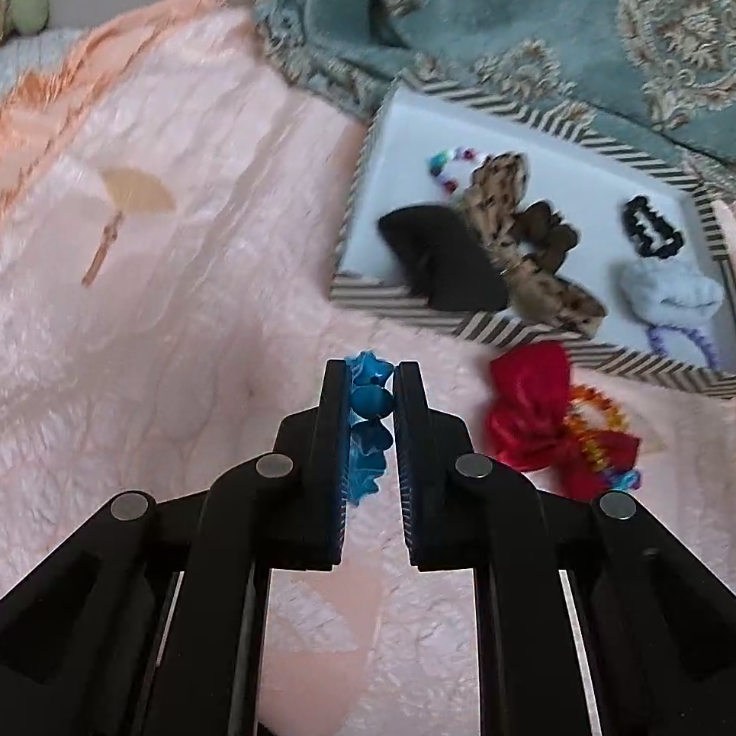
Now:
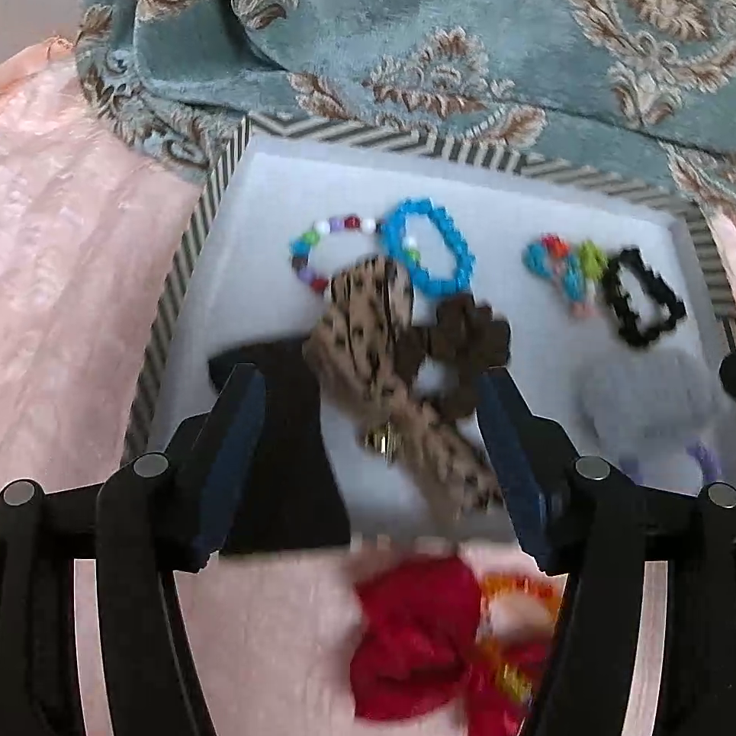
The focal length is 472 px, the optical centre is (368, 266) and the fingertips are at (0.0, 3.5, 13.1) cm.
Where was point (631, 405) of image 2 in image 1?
[658, 284]
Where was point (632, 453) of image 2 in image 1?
[656, 317]
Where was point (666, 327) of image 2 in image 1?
[671, 251]
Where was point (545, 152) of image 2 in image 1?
[598, 131]
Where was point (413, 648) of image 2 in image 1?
[527, 416]
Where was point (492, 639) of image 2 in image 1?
[577, 421]
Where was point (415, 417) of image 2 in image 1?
[521, 265]
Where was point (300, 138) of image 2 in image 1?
[432, 95]
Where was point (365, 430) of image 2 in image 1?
[491, 262]
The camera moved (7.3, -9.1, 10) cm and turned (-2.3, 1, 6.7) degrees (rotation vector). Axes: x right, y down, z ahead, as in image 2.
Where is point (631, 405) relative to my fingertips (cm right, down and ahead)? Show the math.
Match in image 1: (658, 284)
Lens distortion: too large to triangulate
Estimated depth: about 19.0 cm
Right of the camera: about 12.4 cm
Down from the camera: about 6.5 cm
From the fingertips = (right, down, depth) - fingertips = (12.4, 6.5, 19.0) - (0.0, 3.5, 13.1) = (12.4, 3.0, 5.9) cm
Between the fingers? no
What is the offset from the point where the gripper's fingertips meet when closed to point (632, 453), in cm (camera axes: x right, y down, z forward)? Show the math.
Match in image 1: (656, 317)
Lens distortion: too large to triangulate
Estimated depth: about 19.5 cm
Right of the camera: about 13.2 cm
Down from the camera: about 9.3 cm
From the fingertips = (right, down, depth) - fingertips = (13.2, 9.3, 19.5) - (0.0, 3.5, 13.1) = (13.2, 5.8, 6.4) cm
Between the fingers? no
